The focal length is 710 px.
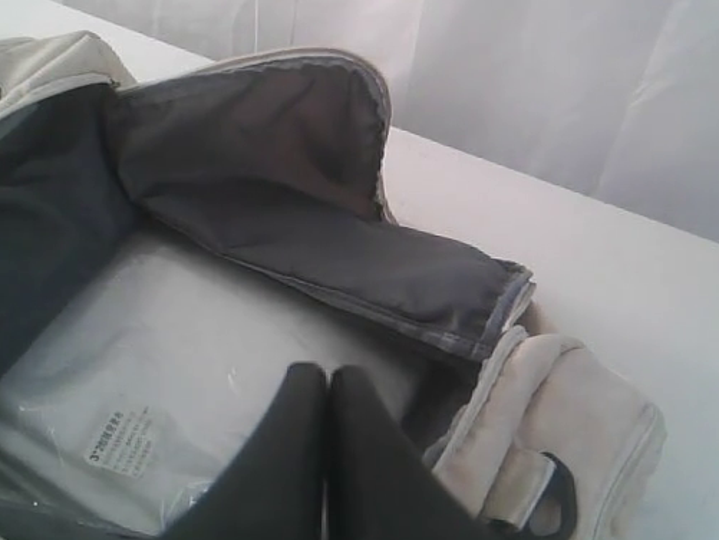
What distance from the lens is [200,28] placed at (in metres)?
0.931

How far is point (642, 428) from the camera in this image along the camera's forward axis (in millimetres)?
353

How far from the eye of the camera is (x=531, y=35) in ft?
2.443

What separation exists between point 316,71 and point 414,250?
0.468 feet

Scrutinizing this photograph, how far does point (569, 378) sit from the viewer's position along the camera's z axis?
0.357 m

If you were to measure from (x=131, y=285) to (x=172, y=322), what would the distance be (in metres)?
0.041

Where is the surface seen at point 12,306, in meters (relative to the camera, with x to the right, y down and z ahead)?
(-0.182, 0.019, 0.367)

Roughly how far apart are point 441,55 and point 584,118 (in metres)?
0.172

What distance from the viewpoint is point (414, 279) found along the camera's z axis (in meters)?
0.438

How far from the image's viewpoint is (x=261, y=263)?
0.448 m

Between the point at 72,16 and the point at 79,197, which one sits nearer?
the point at 79,197

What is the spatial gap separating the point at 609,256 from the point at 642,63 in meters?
0.207

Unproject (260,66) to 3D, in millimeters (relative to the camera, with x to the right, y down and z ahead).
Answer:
(-67, -137, 469)

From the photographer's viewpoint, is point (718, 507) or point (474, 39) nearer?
point (718, 507)

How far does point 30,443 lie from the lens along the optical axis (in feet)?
1.149

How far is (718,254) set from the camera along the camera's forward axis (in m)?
0.699

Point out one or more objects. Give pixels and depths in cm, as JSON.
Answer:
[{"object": "open bag", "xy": [560, 421], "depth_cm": 34.1}, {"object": "packet", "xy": [145, 376], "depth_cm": 39.3}]

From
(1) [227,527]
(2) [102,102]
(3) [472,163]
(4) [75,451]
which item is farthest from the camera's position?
(3) [472,163]
